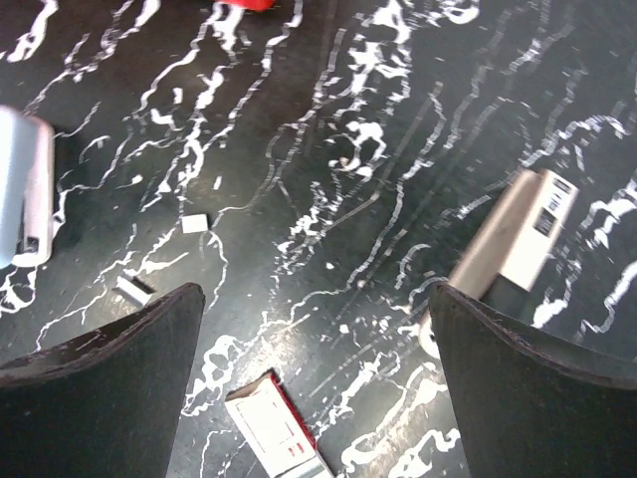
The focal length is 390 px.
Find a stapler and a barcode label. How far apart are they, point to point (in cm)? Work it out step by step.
Stapler: at (38, 199), depth ≈ 27.3 cm
Barcode label: at (538, 231), depth ≈ 24.8 cm
Difference in the image plane ≈ 34.1 cm
Depth difference = 27.3 - 24.8 = 2.5 cm
Distance = √(difference in the image plane² + depth difference²) = √(34.1² + 2.5²) = 34.2 cm
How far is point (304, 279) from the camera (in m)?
0.291
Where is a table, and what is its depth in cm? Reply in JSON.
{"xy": [328, 244], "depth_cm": 29.0}
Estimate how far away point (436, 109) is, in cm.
28.5
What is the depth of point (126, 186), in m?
0.286
